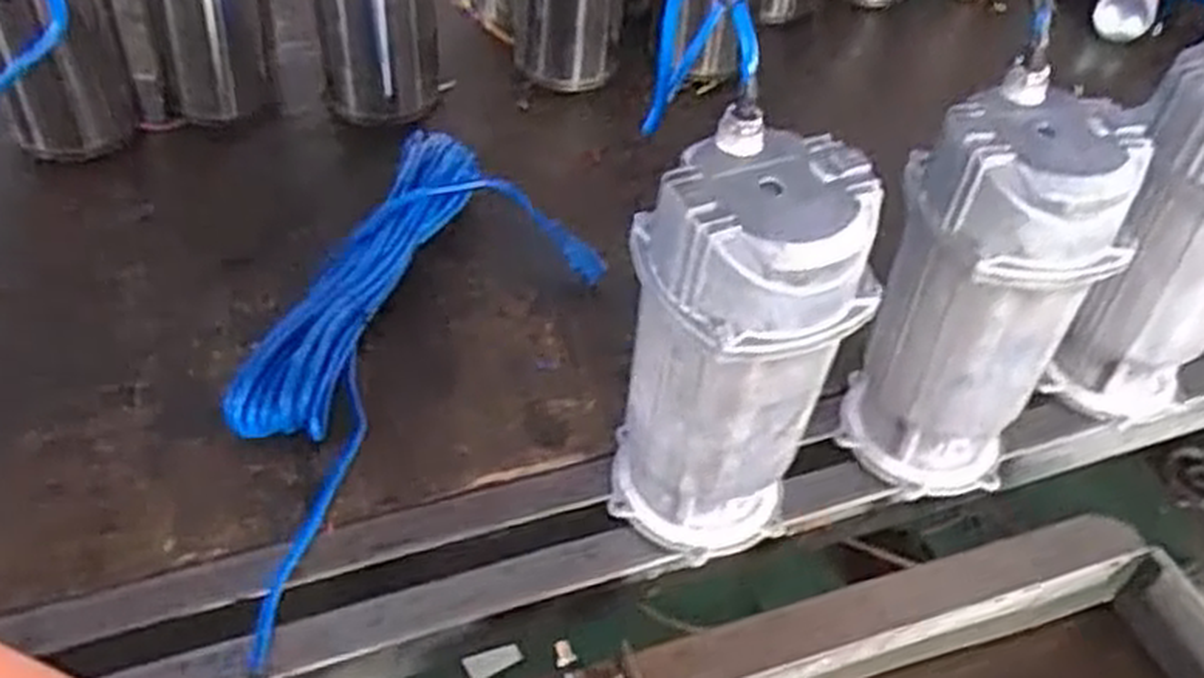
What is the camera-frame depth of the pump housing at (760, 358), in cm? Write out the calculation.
Edge pixels: (828, 135), (647, 539)
Physical span across the line of sight ≈ 28.9 cm
Apparent span = √((828 - 647)² + (539 - 135)²) = 443 px
Focal length ≈ 1060 px
Depth = focal length · physical span / apparent span = 1060 · 28.9 / 443 = 69.2 cm
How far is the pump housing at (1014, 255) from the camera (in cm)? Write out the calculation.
Edge pixels: (1090, 97), (878, 477)
Physical span across the line of sight ≈ 30.9 cm
Apparent span = √((1090 - 878)² + (477 - 97)²) = 435 px
Depth = focal length · physical span / apparent span = 1060 · 30.9 / 435 = 75.3 cm
